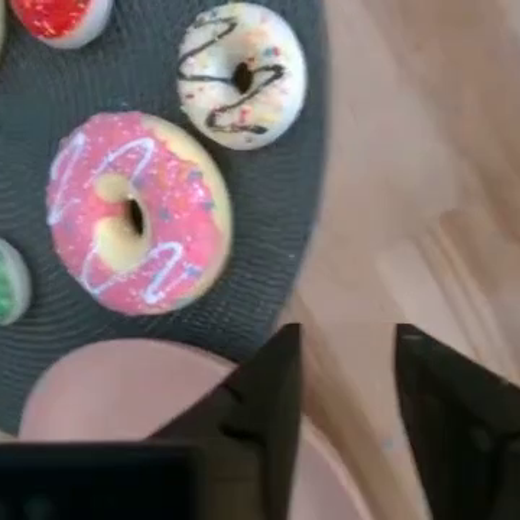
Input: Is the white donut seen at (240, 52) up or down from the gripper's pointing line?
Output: Up.
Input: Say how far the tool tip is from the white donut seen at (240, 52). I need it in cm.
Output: 11.2 cm.
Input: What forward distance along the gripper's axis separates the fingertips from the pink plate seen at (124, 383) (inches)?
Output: 3.2 in.
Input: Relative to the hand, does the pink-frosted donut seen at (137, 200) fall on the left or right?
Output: Left.
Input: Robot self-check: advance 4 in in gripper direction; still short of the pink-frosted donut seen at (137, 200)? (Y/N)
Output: N.
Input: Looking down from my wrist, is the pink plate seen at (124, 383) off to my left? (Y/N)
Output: Y.
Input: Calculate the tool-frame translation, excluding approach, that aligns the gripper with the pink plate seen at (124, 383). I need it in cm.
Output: 9.4 cm to the left / 6.8 cm down.
